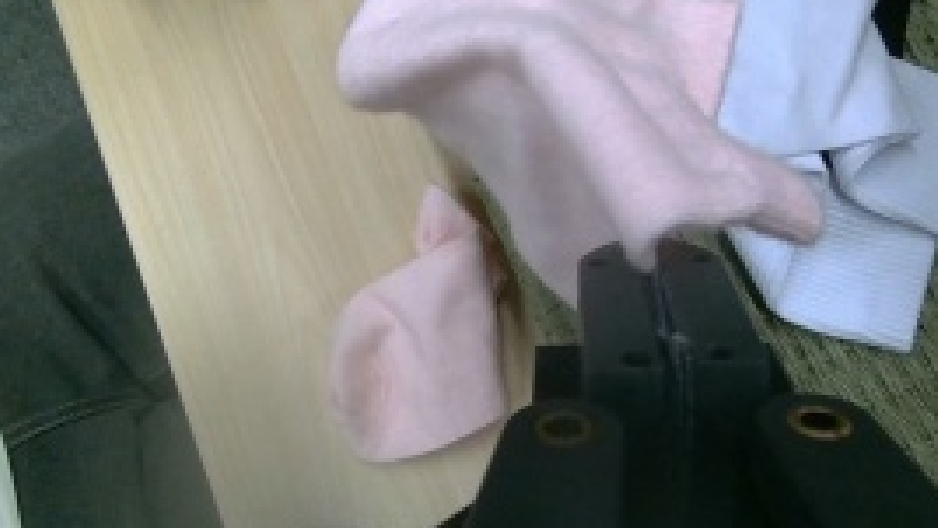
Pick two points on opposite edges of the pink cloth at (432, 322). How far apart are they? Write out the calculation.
Actual size ~ 7.0 cm
Edges: (337, 331), (494, 317)
Apparent size = sqrt((494 - 337)**2 + (331 - 317)**2) = 158 px
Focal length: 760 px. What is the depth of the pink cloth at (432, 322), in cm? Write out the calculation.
Depth = focal length * actual size / apparent size = 760 * 7.0 / 158 = 33.7 cm
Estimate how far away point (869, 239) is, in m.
0.321
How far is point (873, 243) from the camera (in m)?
0.321
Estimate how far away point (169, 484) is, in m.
0.449
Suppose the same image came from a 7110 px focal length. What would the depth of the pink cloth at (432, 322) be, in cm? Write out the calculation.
Depth = focal length * actual size / apparent size = 7110 * 7.0 / 158 = 315.0 cm
